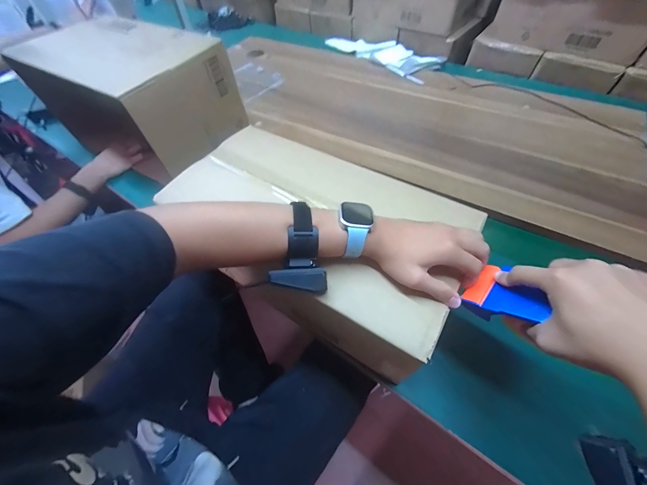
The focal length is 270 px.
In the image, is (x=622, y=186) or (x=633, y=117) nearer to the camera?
(x=622, y=186)

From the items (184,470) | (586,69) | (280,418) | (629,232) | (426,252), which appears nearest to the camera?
(426,252)

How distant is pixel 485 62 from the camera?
1059 millimetres

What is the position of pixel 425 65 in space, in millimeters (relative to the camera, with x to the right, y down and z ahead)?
(374, -648, 999)

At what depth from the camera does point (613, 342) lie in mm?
208

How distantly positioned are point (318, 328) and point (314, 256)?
168mm

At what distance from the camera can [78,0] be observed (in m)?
0.927

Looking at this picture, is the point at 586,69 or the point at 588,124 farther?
the point at 586,69

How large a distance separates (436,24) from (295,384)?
1340 mm

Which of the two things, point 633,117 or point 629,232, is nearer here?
point 629,232

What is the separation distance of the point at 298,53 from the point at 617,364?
4.119 feet

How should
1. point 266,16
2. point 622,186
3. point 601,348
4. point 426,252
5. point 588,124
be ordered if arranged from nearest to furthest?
point 601,348 → point 426,252 → point 622,186 → point 588,124 → point 266,16

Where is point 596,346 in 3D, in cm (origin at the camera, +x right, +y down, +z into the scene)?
(21.5, 8.2, 21.4)

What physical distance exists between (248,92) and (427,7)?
0.785m

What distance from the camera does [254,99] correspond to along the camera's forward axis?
910 millimetres

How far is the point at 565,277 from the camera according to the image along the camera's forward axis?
0.243 metres

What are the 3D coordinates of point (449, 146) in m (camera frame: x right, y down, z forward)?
(0.340, -0.258, 0.735)

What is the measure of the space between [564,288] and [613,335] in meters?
0.045

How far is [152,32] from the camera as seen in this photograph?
2.221ft

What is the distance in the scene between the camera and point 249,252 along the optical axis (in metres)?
0.307

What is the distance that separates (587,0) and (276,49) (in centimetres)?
105.5

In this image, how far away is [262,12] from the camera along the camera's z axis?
55.54 inches

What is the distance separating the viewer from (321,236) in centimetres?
32.4
